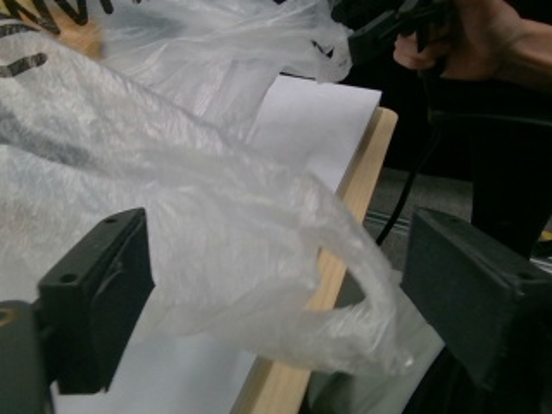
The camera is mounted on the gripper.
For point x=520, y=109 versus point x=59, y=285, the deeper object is point x=520, y=109.
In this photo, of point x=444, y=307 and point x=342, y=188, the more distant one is point x=342, y=188.
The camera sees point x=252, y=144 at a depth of 38.6 cm.
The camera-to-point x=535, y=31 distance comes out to 35.9 cm.
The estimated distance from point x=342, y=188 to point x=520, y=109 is 19.3 cm.
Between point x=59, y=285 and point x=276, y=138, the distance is 35.2 cm.
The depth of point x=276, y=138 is 40.0 cm.
